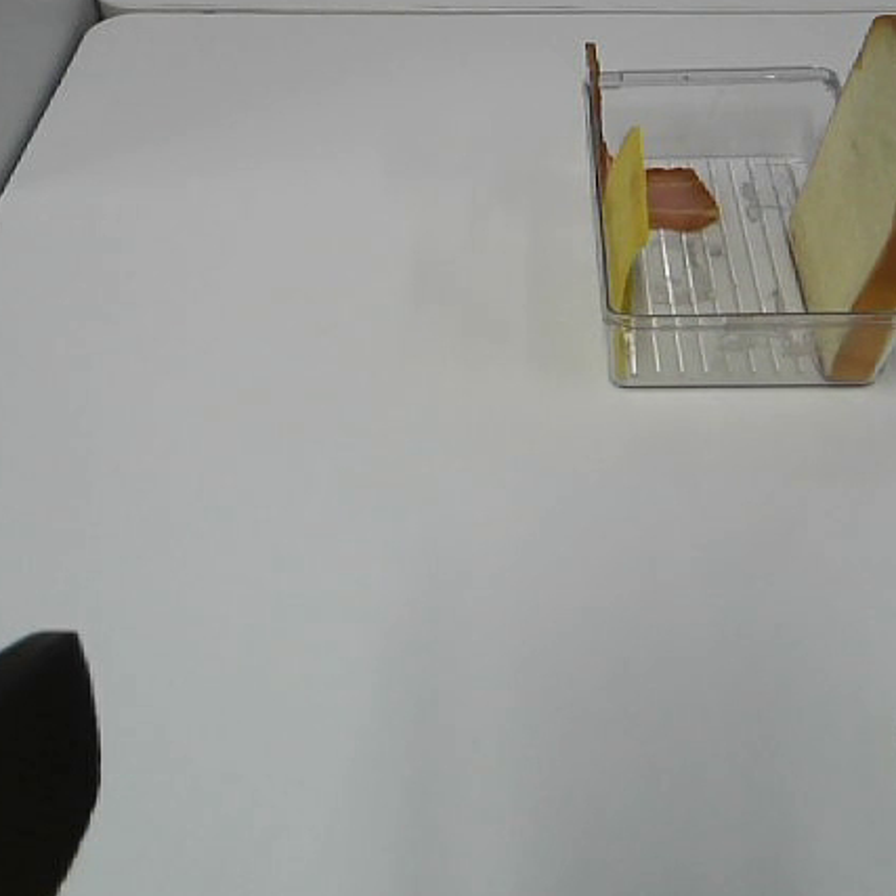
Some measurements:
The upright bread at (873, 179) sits 0.37 metres from the gripper's fingertips.
